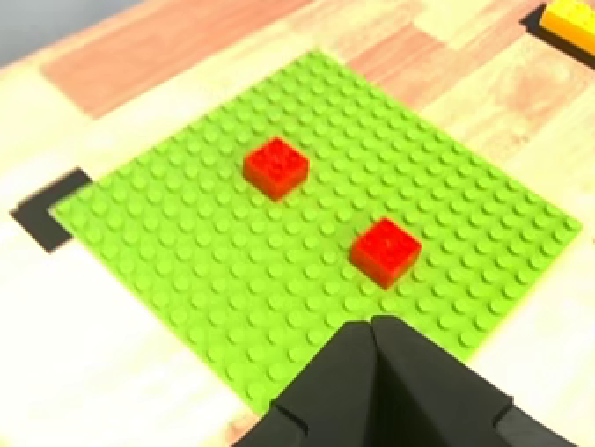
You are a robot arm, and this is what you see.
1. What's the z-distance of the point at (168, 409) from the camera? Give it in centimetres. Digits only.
36.7
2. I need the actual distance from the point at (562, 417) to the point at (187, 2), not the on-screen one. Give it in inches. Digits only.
17.3
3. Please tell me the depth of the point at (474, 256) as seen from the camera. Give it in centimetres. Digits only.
44.4
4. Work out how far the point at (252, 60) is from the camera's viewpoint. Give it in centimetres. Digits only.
55.4
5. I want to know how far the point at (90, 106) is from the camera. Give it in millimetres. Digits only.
505
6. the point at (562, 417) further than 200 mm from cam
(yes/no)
yes
